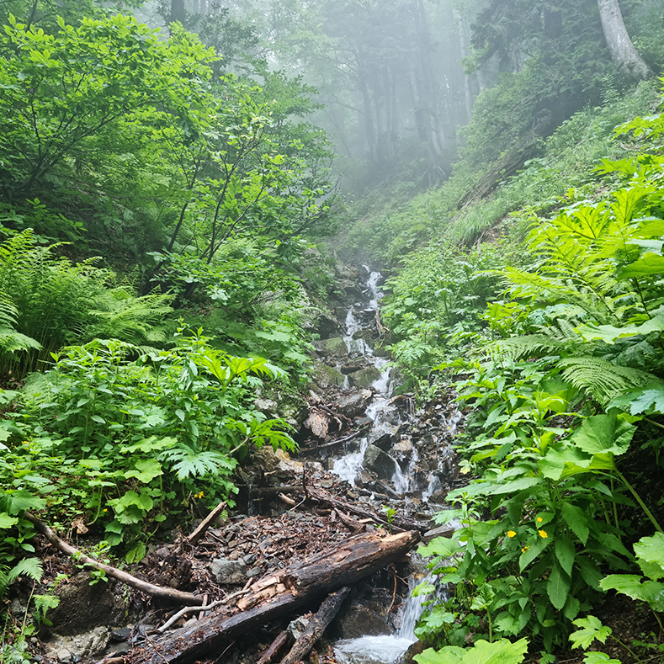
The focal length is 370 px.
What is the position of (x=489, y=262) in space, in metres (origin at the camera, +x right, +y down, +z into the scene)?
(3.05, -1.36, 7.20)

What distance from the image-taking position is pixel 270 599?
2941mm

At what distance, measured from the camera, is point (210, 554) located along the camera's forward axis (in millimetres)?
3240

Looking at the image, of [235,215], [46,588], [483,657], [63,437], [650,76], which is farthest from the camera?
[650,76]

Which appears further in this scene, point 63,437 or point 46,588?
point 63,437

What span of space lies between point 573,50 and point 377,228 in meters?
10.2

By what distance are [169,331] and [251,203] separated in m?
2.48

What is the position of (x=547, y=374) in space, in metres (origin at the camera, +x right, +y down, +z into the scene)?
(1.38, 0.27, 2.39)

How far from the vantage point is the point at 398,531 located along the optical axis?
398cm

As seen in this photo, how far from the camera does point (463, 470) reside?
3.29m

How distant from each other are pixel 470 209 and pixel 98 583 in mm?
13387

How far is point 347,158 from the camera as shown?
32.4 metres

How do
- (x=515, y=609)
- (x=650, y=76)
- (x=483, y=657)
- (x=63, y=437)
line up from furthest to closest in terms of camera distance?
(x=650, y=76) > (x=63, y=437) > (x=515, y=609) > (x=483, y=657)

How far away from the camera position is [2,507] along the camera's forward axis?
92.7 inches

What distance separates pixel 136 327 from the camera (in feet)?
14.1

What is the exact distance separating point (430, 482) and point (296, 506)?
2.10 m

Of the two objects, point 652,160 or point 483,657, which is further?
point 652,160

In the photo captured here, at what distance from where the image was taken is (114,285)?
5445mm

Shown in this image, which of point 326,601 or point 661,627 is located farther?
point 326,601

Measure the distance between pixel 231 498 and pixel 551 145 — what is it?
14396 millimetres

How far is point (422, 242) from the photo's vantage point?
14.1 metres

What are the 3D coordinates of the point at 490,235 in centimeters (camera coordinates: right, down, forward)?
(411, -251, 962)

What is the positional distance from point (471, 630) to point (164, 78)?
6897mm
